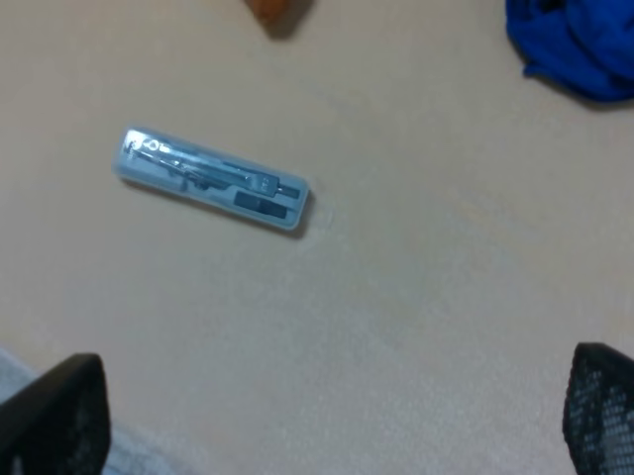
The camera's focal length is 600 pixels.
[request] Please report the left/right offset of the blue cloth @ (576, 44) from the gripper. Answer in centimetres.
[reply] right 17.6
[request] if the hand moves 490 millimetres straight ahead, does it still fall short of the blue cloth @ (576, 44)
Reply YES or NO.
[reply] NO
